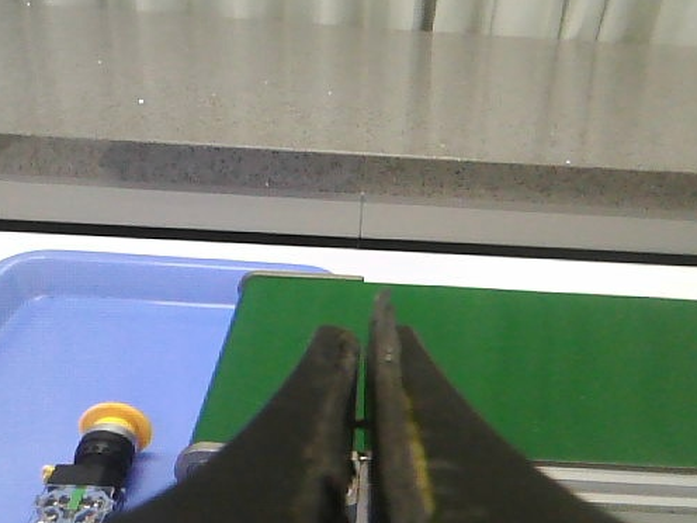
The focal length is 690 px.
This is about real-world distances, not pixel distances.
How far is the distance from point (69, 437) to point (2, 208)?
0.303 meters

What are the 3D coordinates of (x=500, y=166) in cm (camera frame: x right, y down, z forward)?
(13.2, -8.2, 59.0)

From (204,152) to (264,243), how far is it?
0.336 ft

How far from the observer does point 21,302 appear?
0.530 metres

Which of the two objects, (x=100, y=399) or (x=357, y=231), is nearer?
(x=100, y=399)

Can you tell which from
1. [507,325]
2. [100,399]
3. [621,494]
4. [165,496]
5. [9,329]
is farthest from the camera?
[9,329]

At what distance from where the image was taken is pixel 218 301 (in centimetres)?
53.4

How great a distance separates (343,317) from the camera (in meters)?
0.417

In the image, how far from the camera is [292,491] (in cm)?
7.0

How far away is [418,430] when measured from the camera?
3.23 inches

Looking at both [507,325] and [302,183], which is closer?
[507,325]

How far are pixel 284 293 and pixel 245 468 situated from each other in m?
0.363

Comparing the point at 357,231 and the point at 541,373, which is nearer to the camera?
the point at 541,373

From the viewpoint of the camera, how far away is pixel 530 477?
7.3cm

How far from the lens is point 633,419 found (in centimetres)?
34.1

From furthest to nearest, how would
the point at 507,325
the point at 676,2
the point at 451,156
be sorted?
the point at 676,2 > the point at 451,156 > the point at 507,325

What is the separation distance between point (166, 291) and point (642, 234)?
0.416 metres

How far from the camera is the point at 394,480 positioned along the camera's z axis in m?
0.077

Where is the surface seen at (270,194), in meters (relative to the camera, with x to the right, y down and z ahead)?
(-0.070, -0.060, 0.616)

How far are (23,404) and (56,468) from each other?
0.100 m

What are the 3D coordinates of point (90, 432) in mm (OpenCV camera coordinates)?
(-136, 89, 379)

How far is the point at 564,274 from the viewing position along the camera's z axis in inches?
23.98

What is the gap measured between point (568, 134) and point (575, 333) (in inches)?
12.47
